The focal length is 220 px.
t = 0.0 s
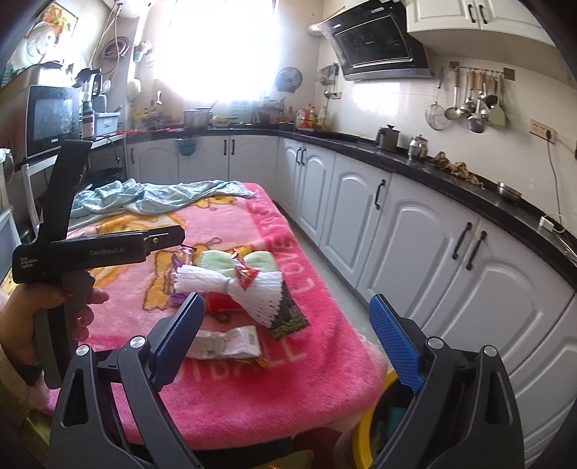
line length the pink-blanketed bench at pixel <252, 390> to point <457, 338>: 69.4cm
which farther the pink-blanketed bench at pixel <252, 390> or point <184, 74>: point <184, 74>
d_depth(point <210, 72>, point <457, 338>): 109.6cm
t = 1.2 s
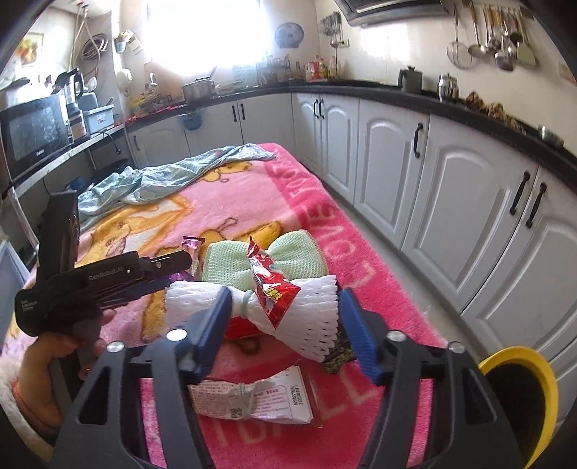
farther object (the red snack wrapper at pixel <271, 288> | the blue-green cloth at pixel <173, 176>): the blue-green cloth
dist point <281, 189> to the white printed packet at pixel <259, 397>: 35.2cm
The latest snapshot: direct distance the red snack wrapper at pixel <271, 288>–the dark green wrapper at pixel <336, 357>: 8.7cm
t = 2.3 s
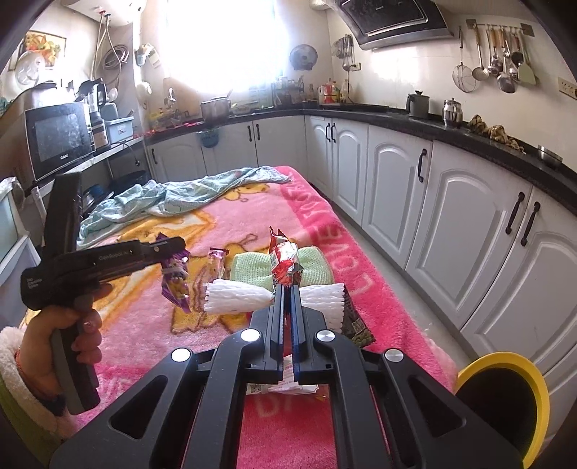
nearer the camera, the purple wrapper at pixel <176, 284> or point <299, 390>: point <299, 390>
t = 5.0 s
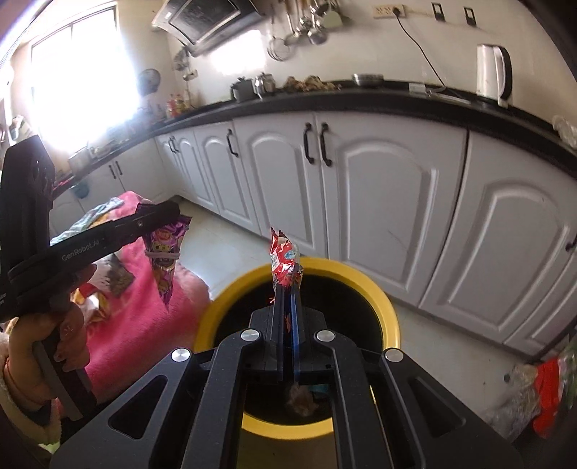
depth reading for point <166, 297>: 17.6cm
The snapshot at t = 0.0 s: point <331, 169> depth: 112.7cm
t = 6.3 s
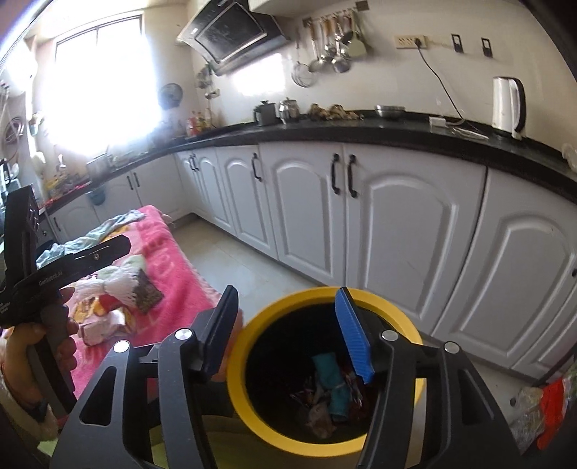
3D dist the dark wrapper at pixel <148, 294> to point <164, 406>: 32.5cm
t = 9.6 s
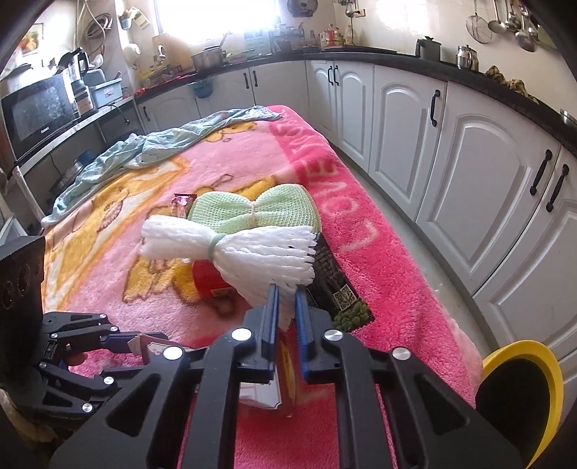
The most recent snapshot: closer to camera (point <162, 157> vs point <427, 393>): point <427, 393>
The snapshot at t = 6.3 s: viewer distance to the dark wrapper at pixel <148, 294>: 30.4cm
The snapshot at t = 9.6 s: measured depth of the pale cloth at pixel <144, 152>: 41.8cm
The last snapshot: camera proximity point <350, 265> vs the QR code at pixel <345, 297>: the QR code at pixel <345, 297>
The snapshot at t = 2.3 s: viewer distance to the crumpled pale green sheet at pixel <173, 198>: 52.4cm
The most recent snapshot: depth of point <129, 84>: 110.9cm
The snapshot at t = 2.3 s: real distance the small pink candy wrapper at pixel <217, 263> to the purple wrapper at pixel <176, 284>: 11.8cm
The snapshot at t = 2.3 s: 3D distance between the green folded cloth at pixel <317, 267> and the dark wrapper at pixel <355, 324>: 9.4cm
